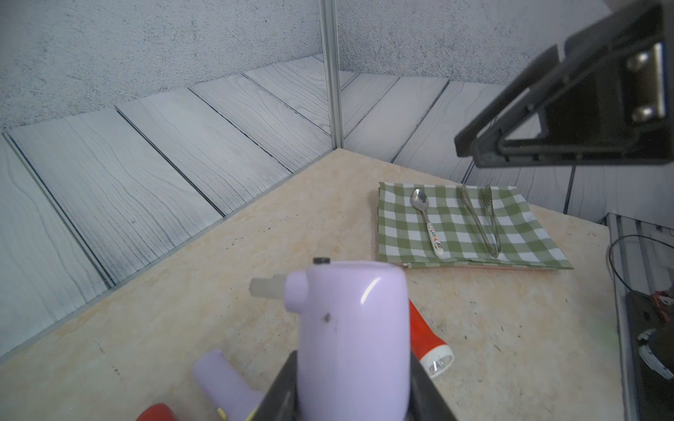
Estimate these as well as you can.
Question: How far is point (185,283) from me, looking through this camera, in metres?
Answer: It's 0.404m away.

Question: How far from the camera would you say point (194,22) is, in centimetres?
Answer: It's roughly 43.2cm from the lens.

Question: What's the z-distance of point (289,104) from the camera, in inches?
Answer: Estimated at 24.5in.

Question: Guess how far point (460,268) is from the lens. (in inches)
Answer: Roughly 16.0in.

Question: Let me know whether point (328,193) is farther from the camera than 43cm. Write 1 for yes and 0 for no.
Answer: 1

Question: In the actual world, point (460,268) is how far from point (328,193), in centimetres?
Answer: Around 32.6cm.

